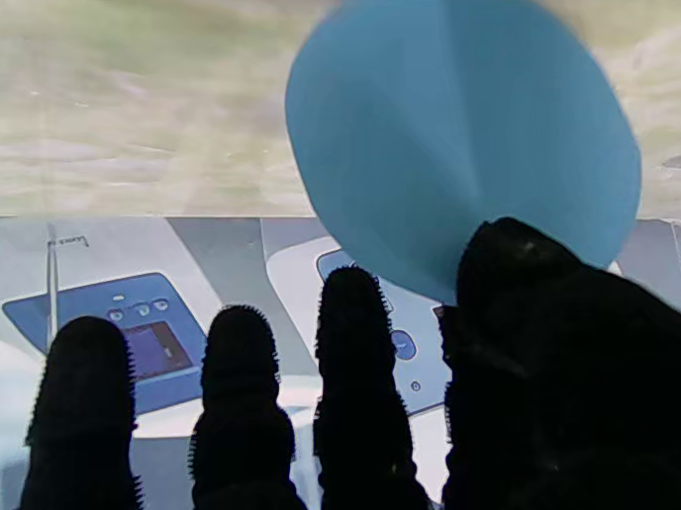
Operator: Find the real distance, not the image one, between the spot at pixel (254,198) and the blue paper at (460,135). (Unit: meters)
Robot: Somewhere around 0.243 m.
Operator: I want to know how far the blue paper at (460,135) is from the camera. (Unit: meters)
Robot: 0.107 m from the camera.
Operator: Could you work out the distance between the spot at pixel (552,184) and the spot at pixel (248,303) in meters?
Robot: Straight line: 0.347 m.
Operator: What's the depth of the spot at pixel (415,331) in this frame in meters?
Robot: Close to 0.493 m.
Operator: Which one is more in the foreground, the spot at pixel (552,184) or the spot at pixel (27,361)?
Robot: the spot at pixel (552,184)
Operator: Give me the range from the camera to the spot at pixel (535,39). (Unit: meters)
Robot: Roughly 0.117 m.
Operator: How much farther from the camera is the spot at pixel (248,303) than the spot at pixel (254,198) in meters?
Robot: Estimated 0.093 m.
